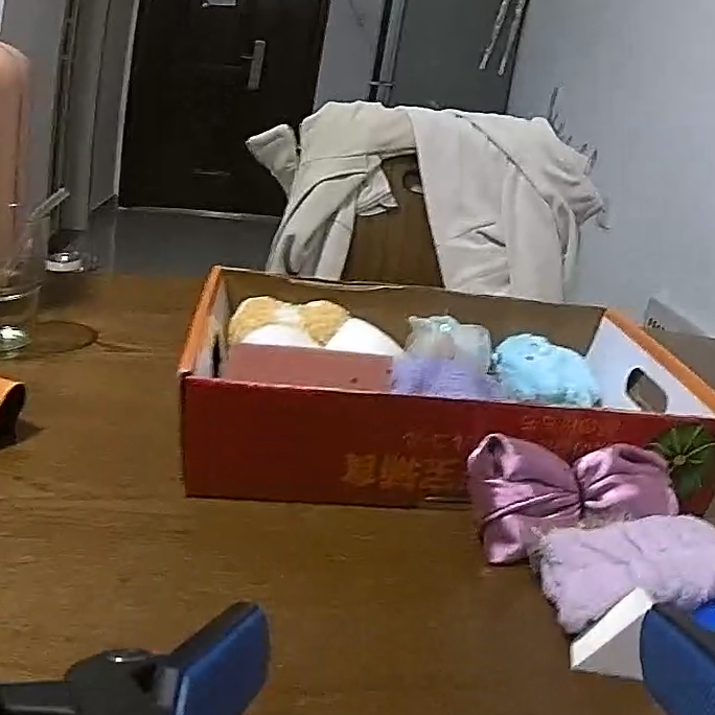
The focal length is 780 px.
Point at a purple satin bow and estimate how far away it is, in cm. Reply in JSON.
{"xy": [526, 492], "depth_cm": 39.8}
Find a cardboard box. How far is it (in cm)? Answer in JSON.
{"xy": [317, 445], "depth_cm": 40.5}
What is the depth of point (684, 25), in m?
1.67
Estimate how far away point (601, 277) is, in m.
2.10
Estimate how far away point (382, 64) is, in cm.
293.9
